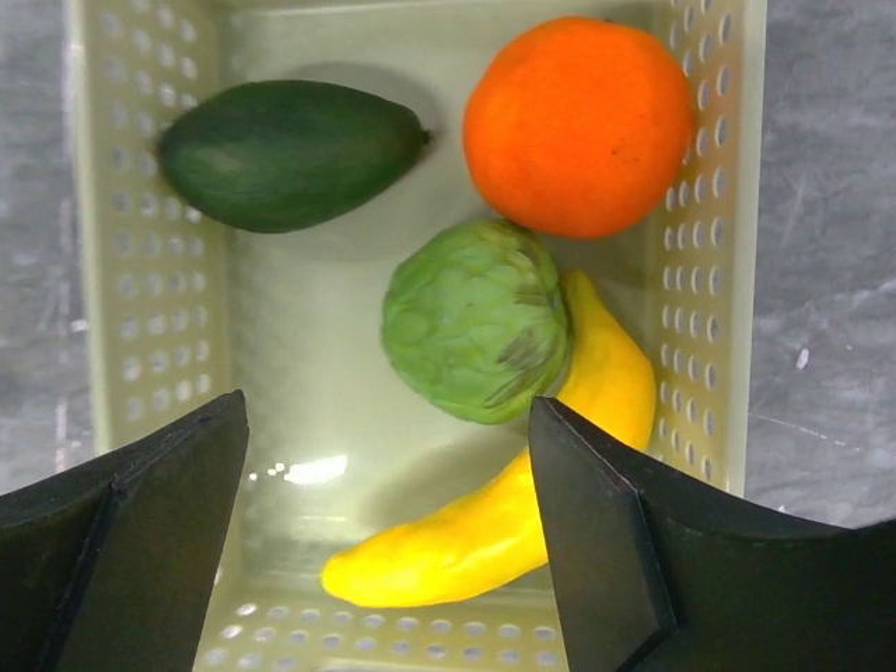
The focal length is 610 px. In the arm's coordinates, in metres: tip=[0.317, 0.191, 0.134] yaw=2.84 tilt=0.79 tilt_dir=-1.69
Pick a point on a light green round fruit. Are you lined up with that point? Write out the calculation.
Light green round fruit: at (475, 318)
Going straight down, the gripper lands at: (425, 372)
Offset right in the image: about 0.017 m
Offset up in the image: about 0.019 m
Image right, in the arm's axes = (cos(yaw), sin(yaw)) = (cos(2.84), sin(2.84)) = (-0.955, 0.297)
Image up, in the arm's axes = (-sin(yaw), cos(yaw)) = (-0.297, -0.955)
Move = offset right * image right + offset up * image up = 0.017 * (-0.955, 0.297) + 0.019 * (-0.297, -0.955) = (-0.022, -0.013) m
Goal = tip + move = (0.317, 0.191) + (-0.022, -0.013) = (0.295, 0.178) m
Distance to move = sqrt((-0.022)^2 + (-0.013)^2) = 0.026 m
Lined up (within 0.02 m)? 0.026 >= 0.02, so no
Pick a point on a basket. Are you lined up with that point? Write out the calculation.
Basket: at (142, 279)
Going straight down, the gripper lands at: (425, 372)
Offset right in the image: about -0.106 m
Offset up in the image: about 0.032 m
Image right, in the arm's axes = (cos(yaw), sin(yaw)) = (cos(2.84), sin(2.84)) = (-0.955, 0.297)
Image up, in the arm's axes = (-sin(yaw), cos(yaw)) = (-0.297, -0.955)
Move = offset right * image right + offset up * image up = -0.106 * (-0.955, 0.297) + 0.032 * (-0.297, -0.955) = (0.092, -0.062) m
Goal = tip + move = (0.317, 0.191) + (0.092, -0.062) = (0.409, 0.129) m
Distance to move = sqrt(0.092^2 + (-0.062)^2) = 0.111 m
Lined up (within 0.02 m)? 0.111 >= 0.02, so no
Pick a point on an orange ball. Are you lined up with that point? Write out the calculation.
Orange ball: at (580, 123)
Going straight down, the gripper lands at: (425, 372)
Offset right in the image: about 0.048 m
Offset up in the image: about 0.078 m
Image right, in the arm's axes = (cos(yaw), sin(yaw)) = (cos(2.84), sin(2.84)) = (-0.955, 0.297)
Image up, in the arm's axes = (-sin(yaw), cos(yaw)) = (-0.297, -0.955)
Move = offset right * image right + offset up * image up = 0.048 * (-0.955, 0.297) + 0.078 * (-0.297, -0.955) = (-0.069, -0.060) m
Goal = tip + move = (0.317, 0.191) + (-0.069, -0.060) = (0.248, 0.131) m
Distance to move = sqrt((-0.069)^2 + (-0.060)^2) = 0.091 m
Lined up (within 0.02 m)? 0.091 >= 0.02, so no
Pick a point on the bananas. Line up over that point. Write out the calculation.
Bananas: at (507, 520)
Going straight down, the gripper lands at: (425, 372)
Offset right in the image: about 0.028 m
Offset up in the image: about -0.049 m
Image right, in the arm's axes = (cos(yaw), sin(yaw)) = (cos(2.84), sin(2.84)) = (-0.955, 0.297)
Image up, in the arm's axes = (-sin(yaw), cos(yaw)) = (-0.297, -0.955)
Move = offset right * image right + offset up * image up = 0.028 * (-0.955, 0.297) + (-0.049) * (-0.297, -0.955) = (-0.012, 0.055) m
Goal = tip + move = (0.317, 0.191) + (-0.012, 0.055) = (0.305, 0.246) m
Distance to move = sqrt((-0.012)^2 + 0.055^2) = 0.056 m
Lined up before moving (within 0.02 m)? 0.056 >= 0.02, so no
